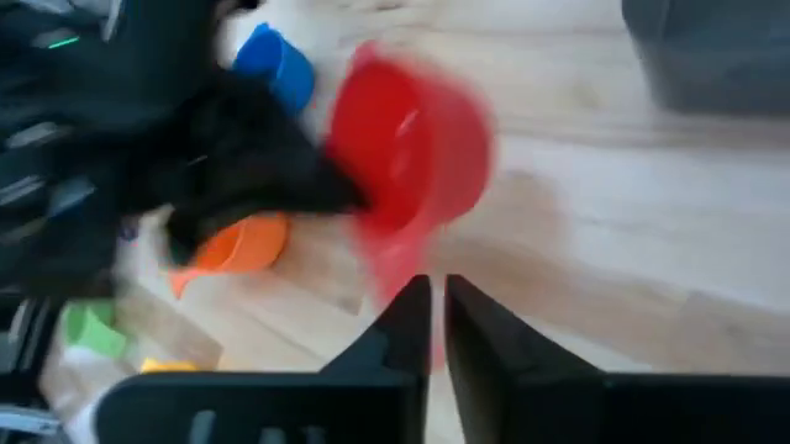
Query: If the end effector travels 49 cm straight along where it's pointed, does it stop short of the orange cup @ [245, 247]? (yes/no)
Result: No
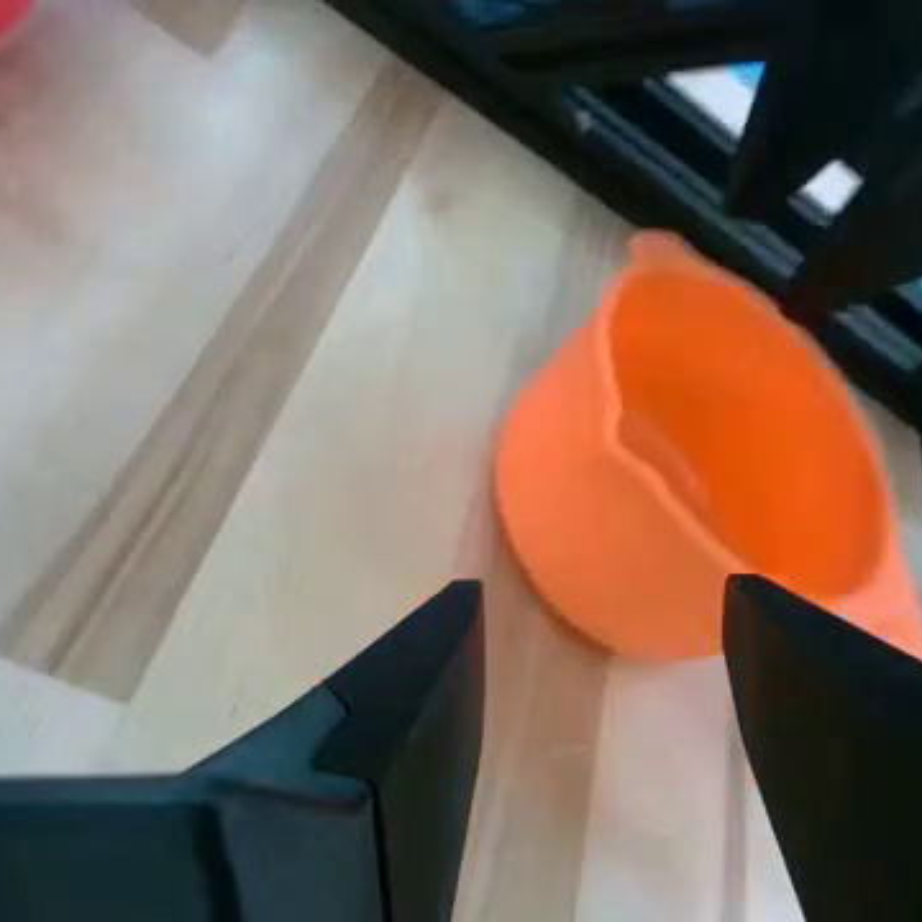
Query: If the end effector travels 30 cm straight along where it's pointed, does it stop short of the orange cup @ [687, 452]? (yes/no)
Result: No
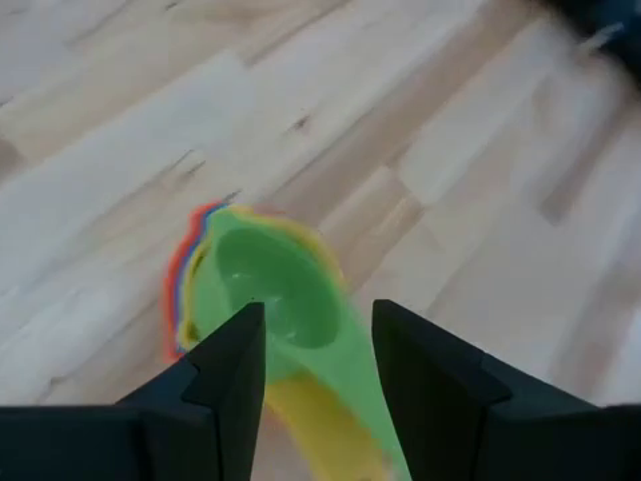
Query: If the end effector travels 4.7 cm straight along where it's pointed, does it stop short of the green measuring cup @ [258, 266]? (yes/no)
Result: Yes
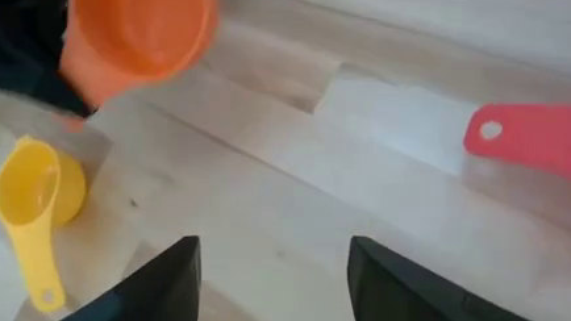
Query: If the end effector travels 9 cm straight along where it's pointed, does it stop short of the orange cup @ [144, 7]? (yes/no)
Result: Yes
